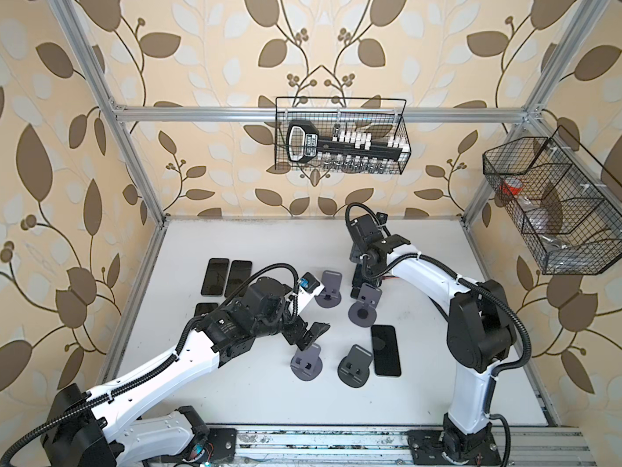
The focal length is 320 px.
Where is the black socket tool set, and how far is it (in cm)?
(305, 144), 86.2 cm
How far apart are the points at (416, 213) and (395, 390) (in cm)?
68.0
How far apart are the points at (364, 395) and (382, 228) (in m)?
0.440
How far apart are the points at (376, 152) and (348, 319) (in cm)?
47.9
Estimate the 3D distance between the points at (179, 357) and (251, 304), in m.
0.141
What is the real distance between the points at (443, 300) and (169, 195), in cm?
100.8
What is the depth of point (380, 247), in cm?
68.9
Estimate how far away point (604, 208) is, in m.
0.682
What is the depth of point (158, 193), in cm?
119.7
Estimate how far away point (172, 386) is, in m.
0.476
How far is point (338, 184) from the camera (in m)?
1.145
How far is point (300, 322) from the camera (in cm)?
65.0
